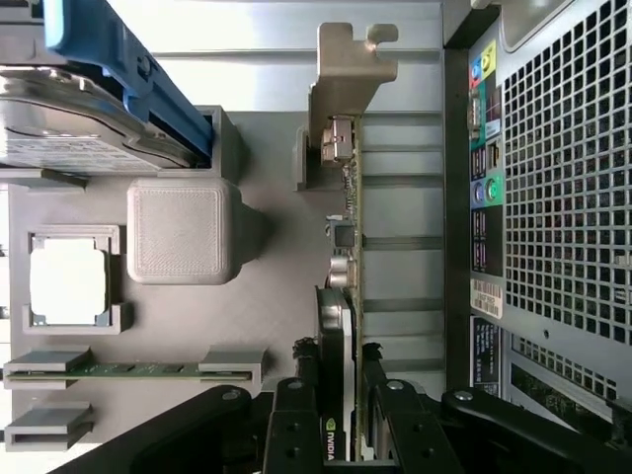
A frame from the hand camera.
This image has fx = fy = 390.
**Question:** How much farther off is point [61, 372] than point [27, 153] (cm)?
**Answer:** Depth difference is 5.3 cm.

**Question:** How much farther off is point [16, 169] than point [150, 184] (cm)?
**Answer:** Depth difference is 9.8 cm.

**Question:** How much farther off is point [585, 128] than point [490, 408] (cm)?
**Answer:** Depth difference is 4.2 cm.

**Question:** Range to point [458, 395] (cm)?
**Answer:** The depth is 10.2 cm.

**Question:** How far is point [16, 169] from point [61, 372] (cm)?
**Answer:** Just about 11.5 cm.

